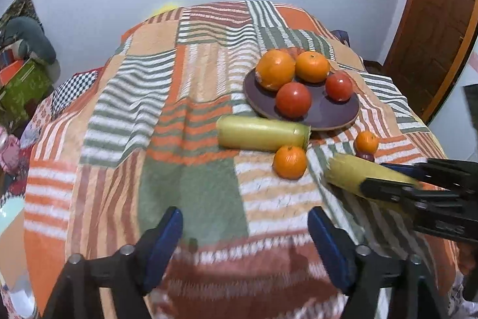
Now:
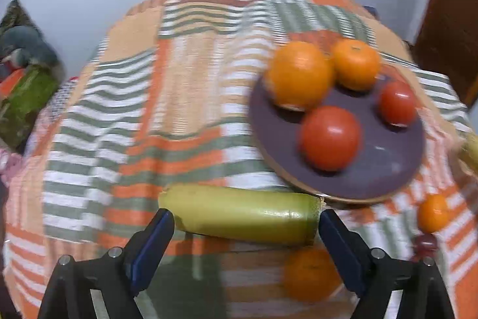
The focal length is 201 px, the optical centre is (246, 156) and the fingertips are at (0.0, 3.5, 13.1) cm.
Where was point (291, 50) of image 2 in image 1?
[271, 55]
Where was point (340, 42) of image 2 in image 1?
[303, 52]
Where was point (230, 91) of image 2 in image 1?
[232, 78]
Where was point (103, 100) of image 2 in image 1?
[135, 79]
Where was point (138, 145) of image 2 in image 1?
[169, 106]
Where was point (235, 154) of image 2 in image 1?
[239, 108]
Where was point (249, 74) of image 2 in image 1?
[244, 70]
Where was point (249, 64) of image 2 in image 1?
[244, 64]
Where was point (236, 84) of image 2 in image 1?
[236, 75]
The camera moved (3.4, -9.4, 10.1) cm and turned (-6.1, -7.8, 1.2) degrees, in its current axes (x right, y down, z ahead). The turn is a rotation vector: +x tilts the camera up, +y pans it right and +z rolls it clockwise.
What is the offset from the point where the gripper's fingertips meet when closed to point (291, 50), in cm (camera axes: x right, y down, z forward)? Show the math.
Same point in image 1: (271, 55)
Lens distortion: too large to triangulate
Depth ~ 14.9 cm
Right of the camera ~ 3.7 cm
Down from the camera ~ -8.9 cm
From the fingertips = (right, down, depth) - fingertips = (3.7, -8.9, 14.9) - (0.0, 3.5, 13.1) = (3.7, -12.4, 1.8) cm
Between the fingers? no
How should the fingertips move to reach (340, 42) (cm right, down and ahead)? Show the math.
Same point in image 1: (303, 52)
Lens distortion: large, but it has little effect on this depth
With the camera's turn undone = (303, 52) rotated by (6.1, 7.8, -1.2) degrees = (336, 15)
Shift in y = 15 - 42 = -27 px
Pixels from centre = 15 - 156 = -141 px
Depth = (focal length * move down - pixels from centre * move ahead) / shift = (201 * (-9.4) - (-141) * 10.1) / (-27) = (-1889.4 - (-1424.1)) / (-27) = -465.3 / (-27) = 17.2 cm
Right of the camera ~ 10.0 cm
Down from the camera ~ -12.2 cm
From the fingertips = (right, down, depth) - fingertips = (10.0, -12.2, 17.2) - (0.0, 3.5, 13.1) = (10.0, -15.7, 4.1) cm
Between the fingers? no
